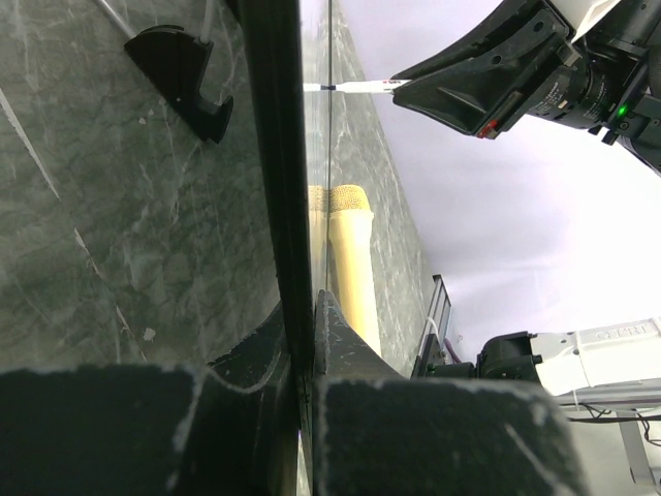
From the camera, how far is point [529, 303]? Answer in metres. 0.794
In this picture, how far from the camera is point [174, 119]? Answer in metres. 0.254
Estimate the distance between the camera and point [356, 407]. Answer in metres. 0.032
Work out how far point [546, 283] is from the camera's viewpoint. Answer in metres. 0.768
Is the camera closer to point [498, 97] than to point [27, 219]? Nope.
How far away does point [611, 203] sit from the point where this was shot? Answer in metres. 0.681
